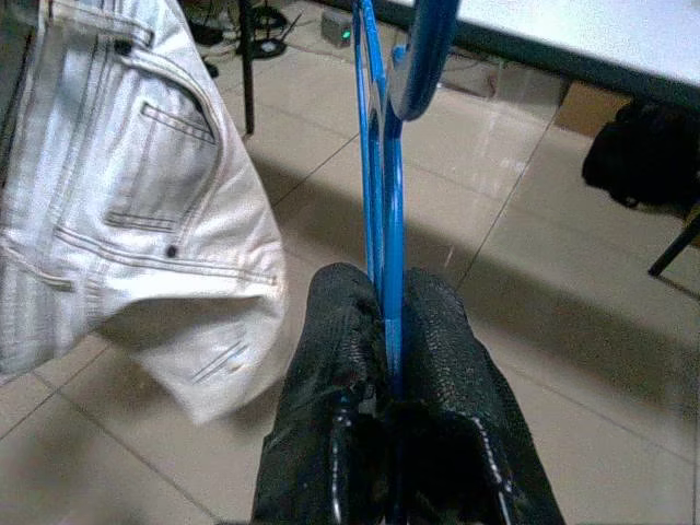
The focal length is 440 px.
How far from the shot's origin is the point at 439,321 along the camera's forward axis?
0.071 metres

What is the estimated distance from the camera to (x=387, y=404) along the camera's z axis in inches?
2.43

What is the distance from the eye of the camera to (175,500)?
0.735 metres

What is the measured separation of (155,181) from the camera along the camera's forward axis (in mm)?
289

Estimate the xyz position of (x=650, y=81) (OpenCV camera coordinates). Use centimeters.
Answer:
(19.8, -11.8, 29.3)

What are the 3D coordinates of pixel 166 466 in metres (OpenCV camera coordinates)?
(-0.326, 0.362, 0.769)

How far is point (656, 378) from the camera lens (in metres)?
0.929

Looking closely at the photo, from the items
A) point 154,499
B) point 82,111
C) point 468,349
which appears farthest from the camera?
point 154,499

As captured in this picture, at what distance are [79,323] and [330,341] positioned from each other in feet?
0.966

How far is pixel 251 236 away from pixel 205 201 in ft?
0.172

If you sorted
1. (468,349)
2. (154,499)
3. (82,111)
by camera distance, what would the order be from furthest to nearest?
(154,499), (82,111), (468,349)

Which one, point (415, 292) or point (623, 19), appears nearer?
point (415, 292)

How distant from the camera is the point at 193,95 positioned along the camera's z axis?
0.284 meters

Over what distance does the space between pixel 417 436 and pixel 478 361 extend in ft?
0.047

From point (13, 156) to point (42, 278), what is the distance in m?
0.075

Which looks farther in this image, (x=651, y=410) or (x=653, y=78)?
(x=651, y=410)

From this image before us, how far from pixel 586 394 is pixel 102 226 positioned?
0.926m

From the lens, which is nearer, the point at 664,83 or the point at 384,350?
the point at 384,350

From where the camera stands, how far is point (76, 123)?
0.260 meters

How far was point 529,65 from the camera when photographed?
1.068ft

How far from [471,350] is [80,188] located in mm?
284

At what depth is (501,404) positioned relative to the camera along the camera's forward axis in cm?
6.2

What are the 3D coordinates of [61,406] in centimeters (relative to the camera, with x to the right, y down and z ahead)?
(-54.9, 27.7, 82.8)
